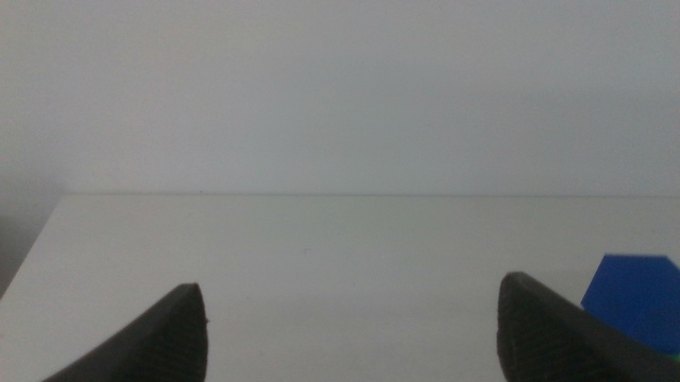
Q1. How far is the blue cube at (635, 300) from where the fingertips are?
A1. about 29.6 cm

